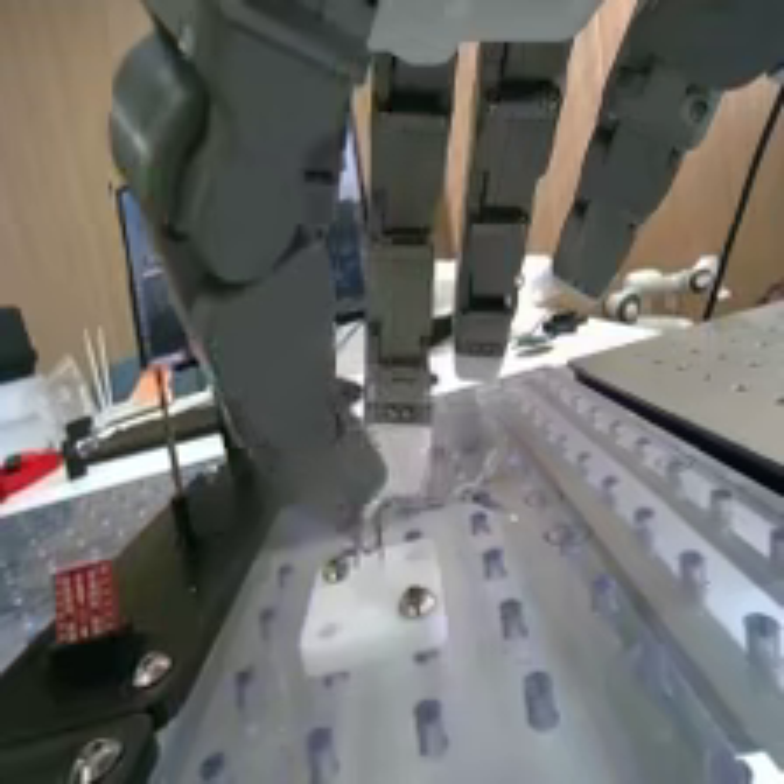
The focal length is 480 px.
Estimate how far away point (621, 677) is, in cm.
10.2
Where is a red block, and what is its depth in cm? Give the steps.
Pixel: (85, 593)
Edges: (58, 604), (118, 600)
Apparent size = sqrt((118 - 58)**2 + (604 - 600)**2) = 60 px
Actual size ~ 1.8 cm
Depth = focal length * actual size / apparent size = 480 * 1.8 / 60 = 14.4 cm
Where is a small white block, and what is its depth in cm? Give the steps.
Pixel: (355, 621)
Edges: (305, 622), (441, 592)
Apparent size = sqrt((441 - 305)**2 + (622 - 592)**2) = 139 px
Actual size ~ 3.9 cm
Depth = focal length * actual size / apparent size = 480 * 3.9 / 139 = 13.5 cm
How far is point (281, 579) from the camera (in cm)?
17.3
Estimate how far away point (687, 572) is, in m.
0.125
